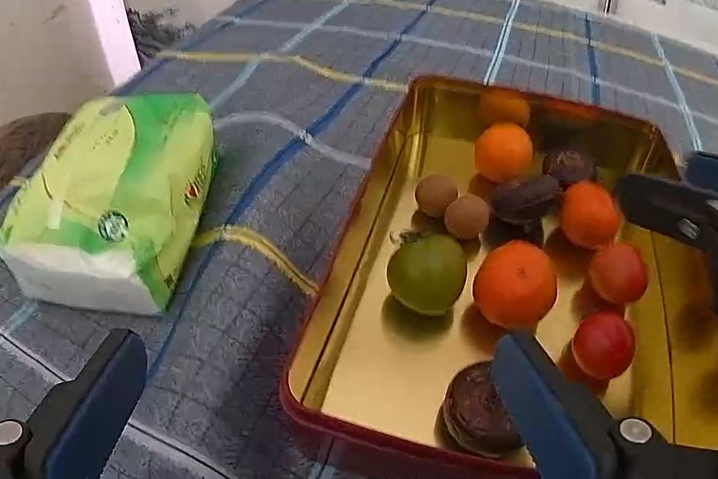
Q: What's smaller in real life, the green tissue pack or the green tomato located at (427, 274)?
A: The green tomato
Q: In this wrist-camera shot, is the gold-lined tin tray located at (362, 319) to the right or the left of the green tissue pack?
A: Right
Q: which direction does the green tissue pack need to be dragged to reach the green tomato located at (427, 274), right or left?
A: Right
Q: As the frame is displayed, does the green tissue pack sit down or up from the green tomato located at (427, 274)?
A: Up
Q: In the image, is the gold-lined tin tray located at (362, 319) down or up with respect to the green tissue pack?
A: Down
